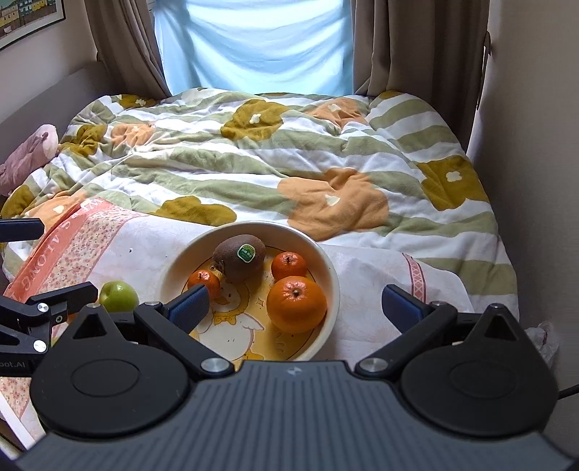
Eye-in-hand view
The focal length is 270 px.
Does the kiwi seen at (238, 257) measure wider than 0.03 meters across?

yes

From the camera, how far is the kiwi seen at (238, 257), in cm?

approximately 28.3 centimeters

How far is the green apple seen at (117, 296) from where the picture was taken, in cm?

approximately 25.0 centimeters

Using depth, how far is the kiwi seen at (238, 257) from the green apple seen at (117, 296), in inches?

approximately 5.9 inches

